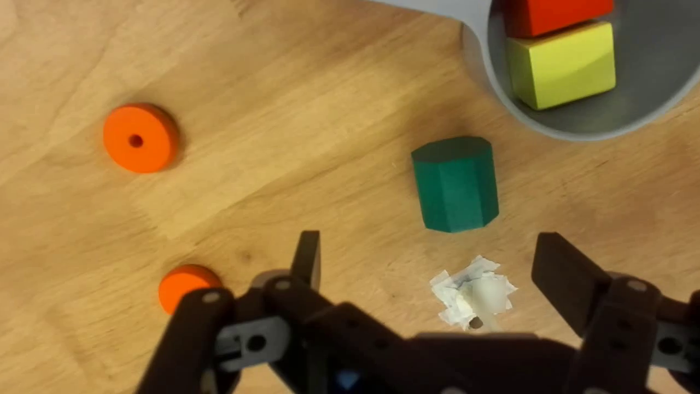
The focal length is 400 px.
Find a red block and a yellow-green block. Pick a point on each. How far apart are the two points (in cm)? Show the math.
Red block: pixel (536, 17), depth ≈ 16.1 cm
Yellow-green block: pixel (562, 63), depth ≈ 17.0 cm
Gap across the image ≈ 2.2 cm
Depth gap = 17.0 − 16.1 = 0.9 cm
Straight-line distance = √(gap across the image² + depth gap²) = √(2.2² + 0.9²) = 2.4 cm
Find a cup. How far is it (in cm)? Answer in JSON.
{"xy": [654, 23], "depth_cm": 16.7}
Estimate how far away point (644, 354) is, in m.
0.082
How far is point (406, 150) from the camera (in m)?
0.217
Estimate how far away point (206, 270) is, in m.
0.244
